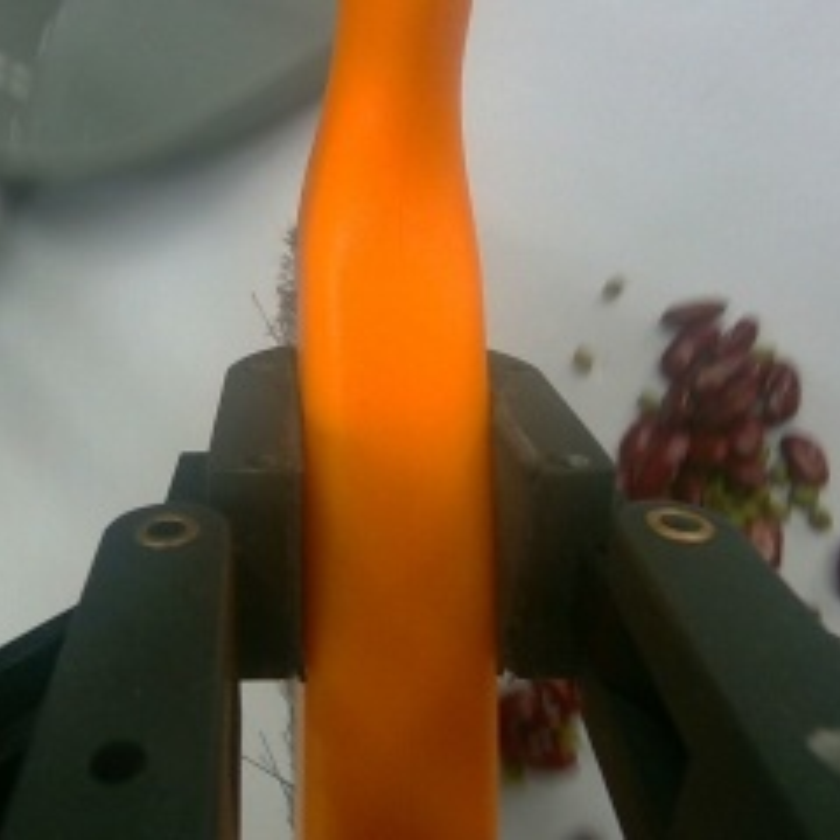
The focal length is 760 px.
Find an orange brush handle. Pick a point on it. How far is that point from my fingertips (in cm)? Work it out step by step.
Where the fingertips would meet: at (380, 464), depth ≈ 11.2 cm
Orange brush handle: at (400, 656), depth ≈ 7.8 cm
Forward = object depth - fingertip depth = 7.8 - 11.2 = -3.4 cm
Right of the fingertips ≈ -0.1 cm
Down from the fingertips ≈ 1.8 cm
Total distance = sqrt(forward^2 + right^2 + down^2) = sqrt((-3.4)^2 + (-0.1)^2 + 1.8^2) = 3.8 cm
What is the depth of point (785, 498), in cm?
16.8
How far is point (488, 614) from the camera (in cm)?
8.0
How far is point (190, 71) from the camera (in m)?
0.287
